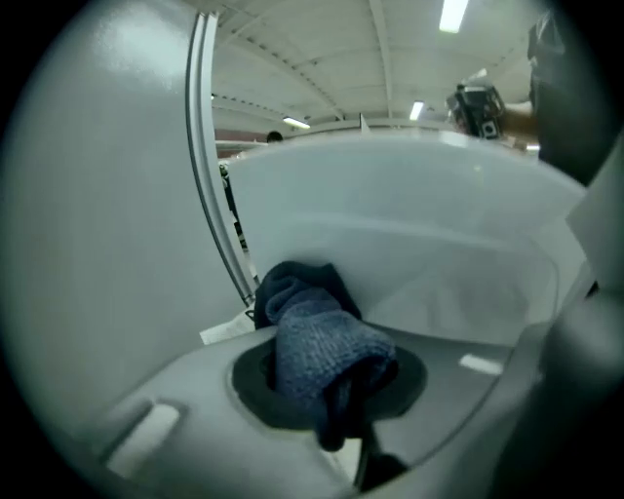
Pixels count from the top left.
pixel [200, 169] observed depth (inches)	8.3
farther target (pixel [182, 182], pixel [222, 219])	pixel [222, 219]
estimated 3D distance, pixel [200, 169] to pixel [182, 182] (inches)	1.8
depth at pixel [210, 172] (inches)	8.9
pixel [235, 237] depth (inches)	12.4
